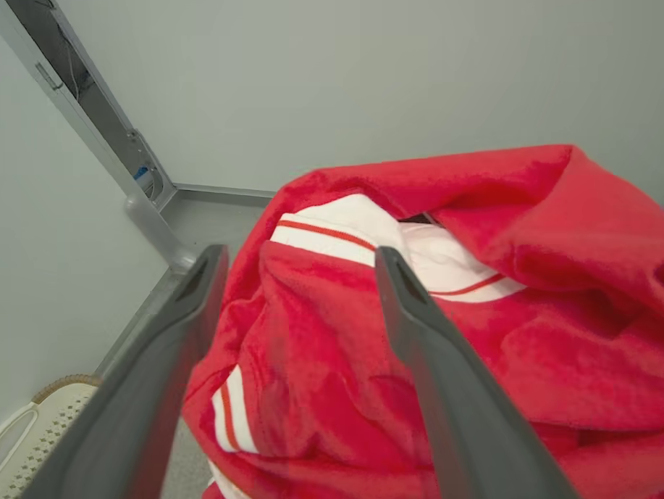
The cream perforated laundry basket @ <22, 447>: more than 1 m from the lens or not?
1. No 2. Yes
1. No
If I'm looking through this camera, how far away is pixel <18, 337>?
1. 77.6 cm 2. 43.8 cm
2. 43.8 cm
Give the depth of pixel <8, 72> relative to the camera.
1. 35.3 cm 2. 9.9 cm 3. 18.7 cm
1. 35.3 cm
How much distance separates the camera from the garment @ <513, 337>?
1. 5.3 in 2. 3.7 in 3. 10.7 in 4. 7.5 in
1. 5.3 in
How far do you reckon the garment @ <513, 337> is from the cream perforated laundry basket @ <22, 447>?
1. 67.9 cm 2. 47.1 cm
1. 67.9 cm
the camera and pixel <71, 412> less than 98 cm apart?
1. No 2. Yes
2. Yes
